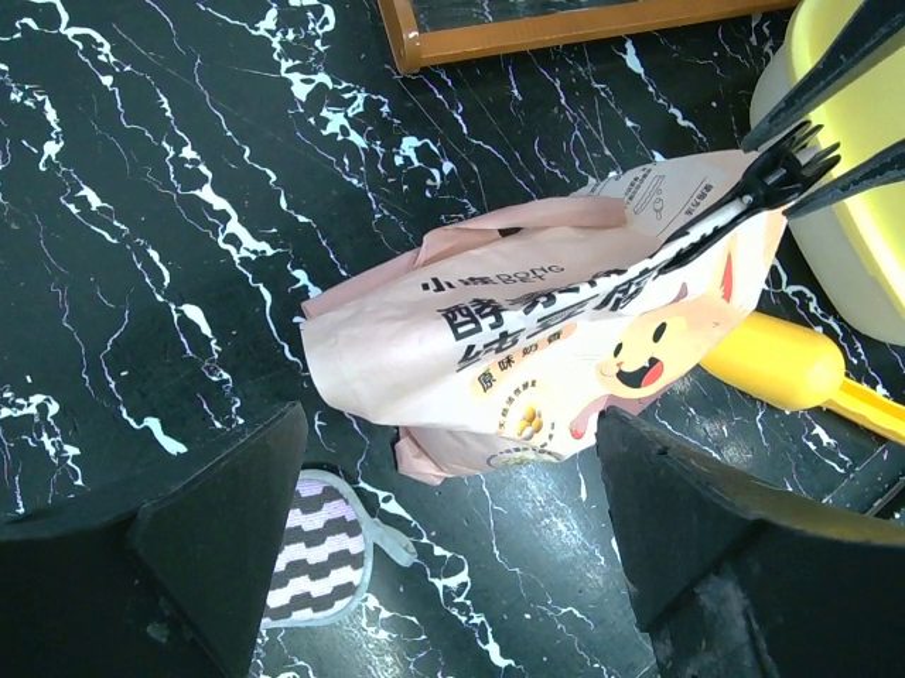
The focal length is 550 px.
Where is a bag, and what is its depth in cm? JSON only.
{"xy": [485, 342], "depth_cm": 20.1}
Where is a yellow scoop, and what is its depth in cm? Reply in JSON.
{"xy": [784, 363], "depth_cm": 37.7}
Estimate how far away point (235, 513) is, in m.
0.102
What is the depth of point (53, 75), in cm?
34.9
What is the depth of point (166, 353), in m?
0.342
